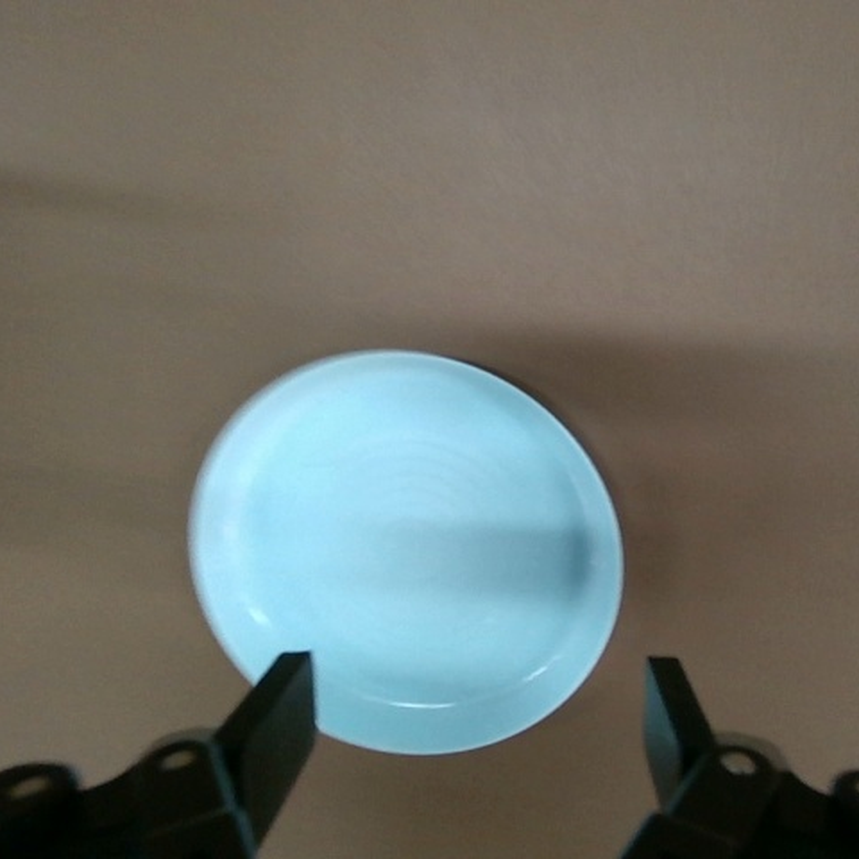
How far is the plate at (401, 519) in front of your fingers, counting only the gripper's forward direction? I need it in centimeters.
14.7 cm.

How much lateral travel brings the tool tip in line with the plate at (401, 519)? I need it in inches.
Left by 1.8 in.

